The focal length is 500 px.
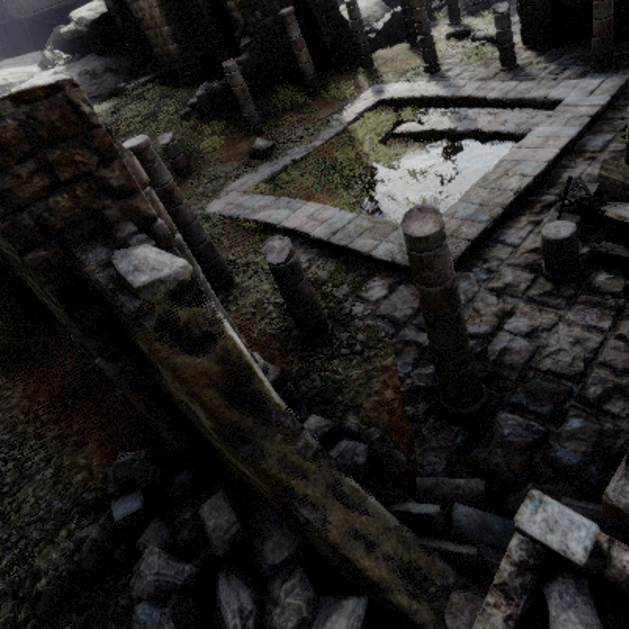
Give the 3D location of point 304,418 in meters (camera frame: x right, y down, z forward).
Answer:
(-0.12, 1.60, 7.91)

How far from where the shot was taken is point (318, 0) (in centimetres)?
2209

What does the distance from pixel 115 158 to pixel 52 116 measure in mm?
633

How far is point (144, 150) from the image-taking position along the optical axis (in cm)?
1014

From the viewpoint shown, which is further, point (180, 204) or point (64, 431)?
point (180, 204)

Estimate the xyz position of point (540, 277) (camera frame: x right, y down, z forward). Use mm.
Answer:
(4305, -709, 9102)

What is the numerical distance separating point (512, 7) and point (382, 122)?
14.0 metres

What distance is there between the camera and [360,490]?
5.58 metres

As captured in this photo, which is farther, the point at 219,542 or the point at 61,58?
the point at 61,58

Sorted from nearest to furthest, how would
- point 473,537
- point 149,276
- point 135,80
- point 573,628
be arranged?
point 573,628 < point 149,276 < point 473,537 < point 135,80

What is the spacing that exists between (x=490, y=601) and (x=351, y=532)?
2.16 meters

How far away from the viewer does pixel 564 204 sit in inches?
385

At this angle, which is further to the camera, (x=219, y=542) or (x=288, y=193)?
(x=288, y=193)

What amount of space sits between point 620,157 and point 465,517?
9737mm

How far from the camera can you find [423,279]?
596 centimetres

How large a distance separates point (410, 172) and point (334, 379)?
7.62 meters

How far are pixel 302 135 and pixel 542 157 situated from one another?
9703 mm

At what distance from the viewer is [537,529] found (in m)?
3.21

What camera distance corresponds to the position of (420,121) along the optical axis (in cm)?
1716

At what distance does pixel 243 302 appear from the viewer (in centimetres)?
1164

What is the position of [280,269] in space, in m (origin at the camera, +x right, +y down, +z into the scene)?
(-0.54, -0.80, 8.80)

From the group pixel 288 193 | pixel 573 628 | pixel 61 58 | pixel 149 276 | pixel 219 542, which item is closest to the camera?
pixel 573 628

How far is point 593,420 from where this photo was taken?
21.8 feet
